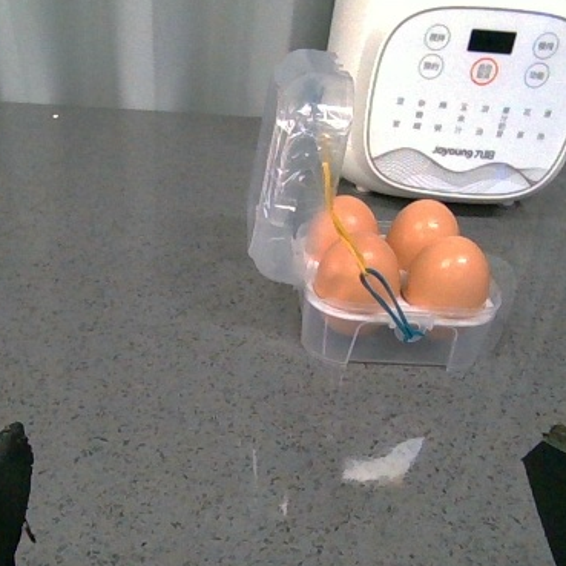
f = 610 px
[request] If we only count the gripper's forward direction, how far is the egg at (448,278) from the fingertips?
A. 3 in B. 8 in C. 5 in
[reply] B
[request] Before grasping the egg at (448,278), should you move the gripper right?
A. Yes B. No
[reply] A
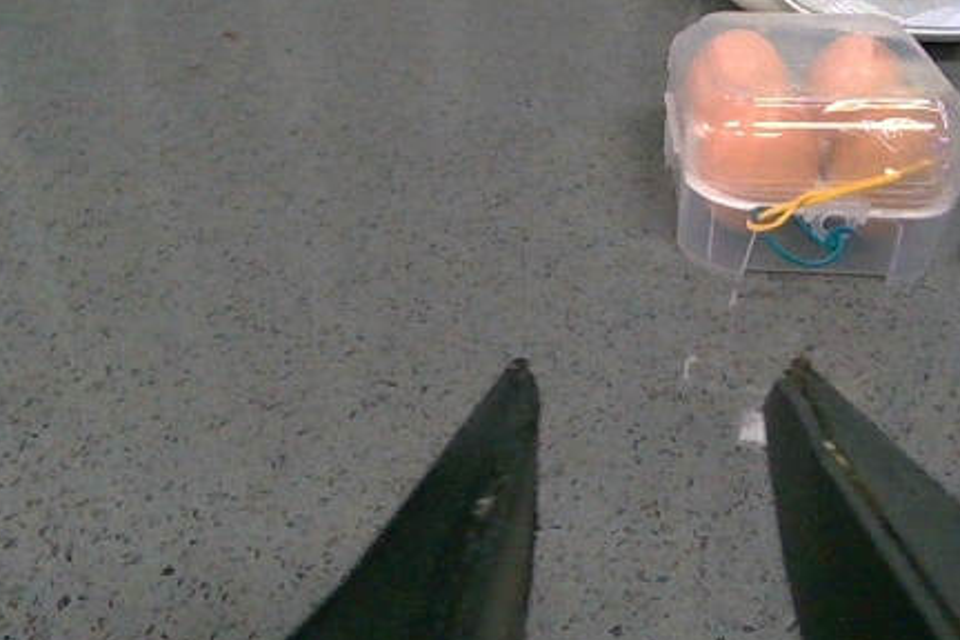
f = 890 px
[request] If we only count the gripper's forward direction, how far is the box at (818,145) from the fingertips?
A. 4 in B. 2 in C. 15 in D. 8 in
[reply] D
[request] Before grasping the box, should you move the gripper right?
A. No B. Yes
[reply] B
